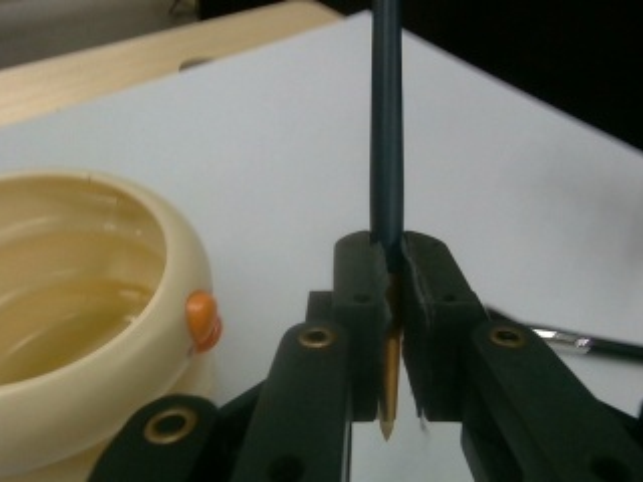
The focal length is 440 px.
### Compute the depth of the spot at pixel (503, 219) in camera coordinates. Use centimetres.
33.7 centimetres

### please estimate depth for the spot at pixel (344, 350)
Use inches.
2.6 inches

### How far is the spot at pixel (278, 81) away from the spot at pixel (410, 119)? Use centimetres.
13.1 centimetres

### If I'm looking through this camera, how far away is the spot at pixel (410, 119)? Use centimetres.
41.2 centimetres

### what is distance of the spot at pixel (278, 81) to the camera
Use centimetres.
41.4 centimetres

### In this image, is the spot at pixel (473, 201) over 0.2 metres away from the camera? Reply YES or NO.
YES

